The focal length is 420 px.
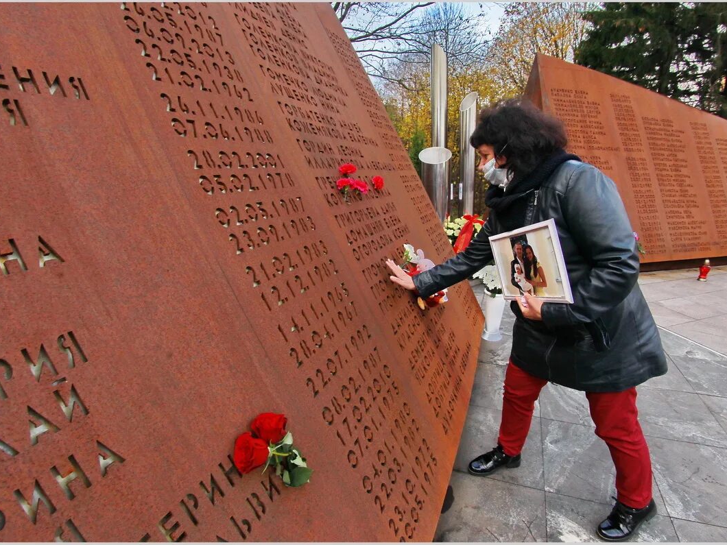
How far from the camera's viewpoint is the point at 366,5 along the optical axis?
46.2 feet

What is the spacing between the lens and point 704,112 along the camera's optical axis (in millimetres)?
8707

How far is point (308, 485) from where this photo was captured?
113cm

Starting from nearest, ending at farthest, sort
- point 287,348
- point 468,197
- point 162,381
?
point 162,381, point 287,348, point 468,197

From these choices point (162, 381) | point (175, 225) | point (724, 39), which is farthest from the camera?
point (724, 39)

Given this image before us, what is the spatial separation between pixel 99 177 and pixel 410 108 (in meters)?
18.6

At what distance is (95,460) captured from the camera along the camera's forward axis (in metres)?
0.77

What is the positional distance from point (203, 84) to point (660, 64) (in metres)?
20.0

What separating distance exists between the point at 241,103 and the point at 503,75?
18788mm

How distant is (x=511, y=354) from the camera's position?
2.13 metres

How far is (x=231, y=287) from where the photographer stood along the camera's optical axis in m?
1.17

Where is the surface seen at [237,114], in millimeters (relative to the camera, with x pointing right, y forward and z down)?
(-446, 1514, -564)

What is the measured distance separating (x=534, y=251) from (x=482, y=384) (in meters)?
2.09

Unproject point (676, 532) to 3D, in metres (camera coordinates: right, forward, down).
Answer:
(1.45, 1.89, 1.21)

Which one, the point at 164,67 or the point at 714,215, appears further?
the point at 714,215

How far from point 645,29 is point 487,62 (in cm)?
564

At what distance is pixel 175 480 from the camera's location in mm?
870

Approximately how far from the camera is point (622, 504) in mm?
1876

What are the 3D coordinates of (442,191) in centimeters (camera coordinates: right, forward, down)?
(134, 700, -136)

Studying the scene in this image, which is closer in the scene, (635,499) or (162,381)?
(162,381)

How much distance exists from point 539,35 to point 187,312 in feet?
66.4

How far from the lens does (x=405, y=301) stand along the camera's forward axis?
216cm

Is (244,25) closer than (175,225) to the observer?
No
